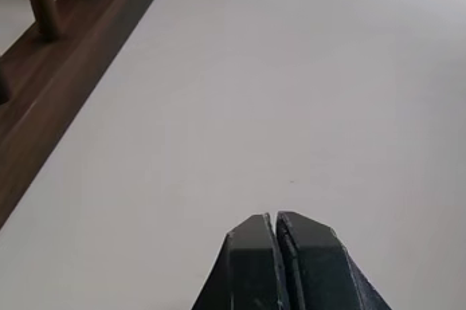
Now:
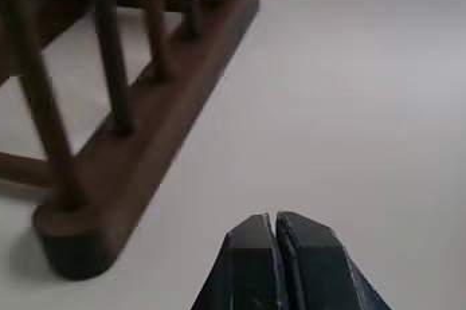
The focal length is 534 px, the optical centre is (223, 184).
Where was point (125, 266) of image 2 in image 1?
out of view
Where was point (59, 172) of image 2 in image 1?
out of view
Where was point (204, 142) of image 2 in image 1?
[102, 113]
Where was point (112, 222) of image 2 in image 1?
out of view
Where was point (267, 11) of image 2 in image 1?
out of view
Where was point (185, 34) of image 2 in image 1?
out of view
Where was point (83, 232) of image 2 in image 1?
out of view
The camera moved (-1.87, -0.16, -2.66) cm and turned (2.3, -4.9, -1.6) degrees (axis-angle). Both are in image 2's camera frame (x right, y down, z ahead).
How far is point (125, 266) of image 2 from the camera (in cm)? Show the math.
In image 1: out of view, so can't triangulate
Depth ≈ 17.4 cm
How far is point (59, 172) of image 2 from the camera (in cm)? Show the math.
In image 1: out of view, so can't triangulate
Depth ≈ 16.0 cm
